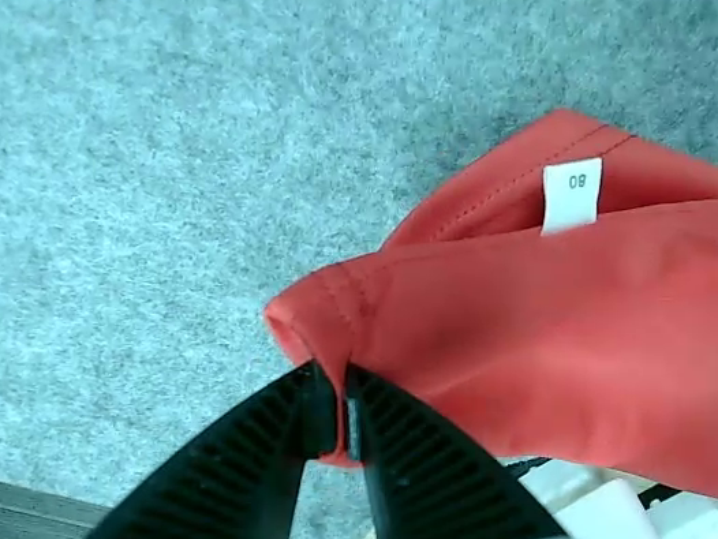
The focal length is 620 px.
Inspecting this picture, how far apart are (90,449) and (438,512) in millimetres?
177

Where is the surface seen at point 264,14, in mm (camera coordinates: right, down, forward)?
(-25, -66, 162)

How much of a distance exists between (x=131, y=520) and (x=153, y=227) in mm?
117

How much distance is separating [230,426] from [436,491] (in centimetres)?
3.6

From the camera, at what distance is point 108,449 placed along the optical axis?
8.83 inches

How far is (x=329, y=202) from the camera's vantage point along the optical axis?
0.185 m

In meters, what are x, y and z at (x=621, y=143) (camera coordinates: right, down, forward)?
(0.070, -0.033, 0.165)

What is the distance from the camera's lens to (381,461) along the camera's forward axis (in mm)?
100

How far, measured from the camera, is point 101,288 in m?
0.195

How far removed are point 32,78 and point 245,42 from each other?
58 mm

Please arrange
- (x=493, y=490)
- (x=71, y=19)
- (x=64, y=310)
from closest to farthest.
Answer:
(x=493, y=490) → (x=71, y=19) → (x=64, y=310)

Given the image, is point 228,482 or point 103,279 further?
point 103,279

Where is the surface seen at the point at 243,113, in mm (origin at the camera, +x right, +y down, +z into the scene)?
(-32, -43, 173)

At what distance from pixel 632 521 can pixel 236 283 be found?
0.155 meters

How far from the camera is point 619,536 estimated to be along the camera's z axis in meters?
0.208

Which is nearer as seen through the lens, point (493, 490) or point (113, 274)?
point (493, 490)

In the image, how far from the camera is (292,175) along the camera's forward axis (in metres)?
0.181

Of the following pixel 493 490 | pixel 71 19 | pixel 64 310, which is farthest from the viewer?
pixel 64 310

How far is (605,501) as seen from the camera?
21.5 cm

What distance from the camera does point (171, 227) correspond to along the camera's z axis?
187mm

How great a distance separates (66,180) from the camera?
0.180 metres
